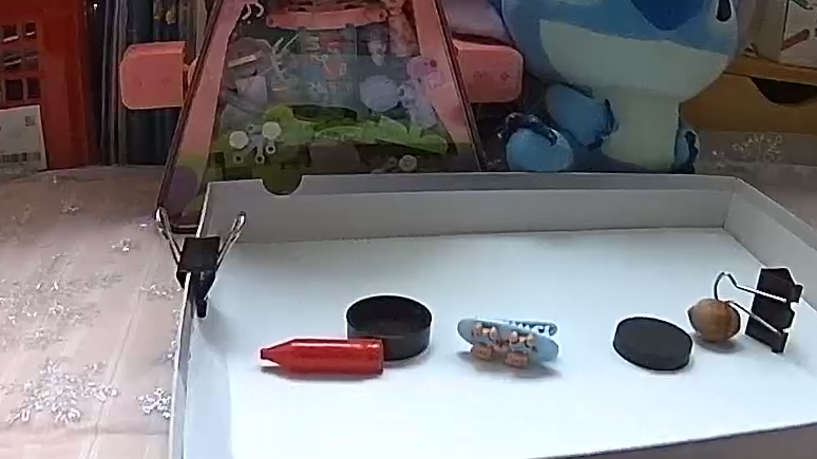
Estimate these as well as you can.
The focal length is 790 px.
Input: If someone behind the camera can't find the black round cap at <394, 320>, should I say check to the left or right of the blue plush at <616, 5>?
Output: Left
Input: Turned a quarter turn counterclockwise, would the blue plush at <616, 5> sit above the black round cap at <394, 320> in the picture?
Output: Yes
